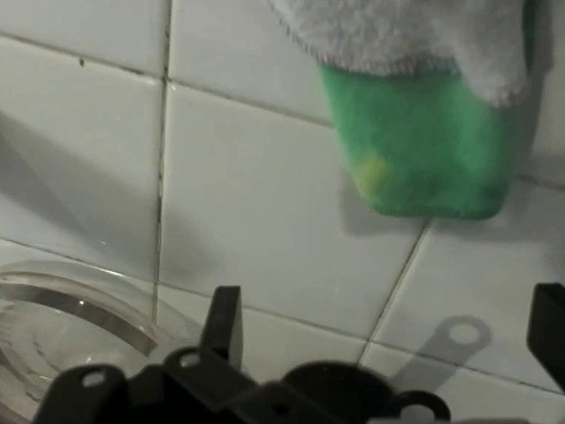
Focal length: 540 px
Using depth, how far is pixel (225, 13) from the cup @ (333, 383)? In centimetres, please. Straight line: 19.0 cm.
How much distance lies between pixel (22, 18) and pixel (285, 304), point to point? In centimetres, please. About 16.2 cm apart.
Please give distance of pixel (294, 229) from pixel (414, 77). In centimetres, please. Roughly 9.5 cm in a straight line.
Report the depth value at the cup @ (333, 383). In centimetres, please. About 28.0 cm.
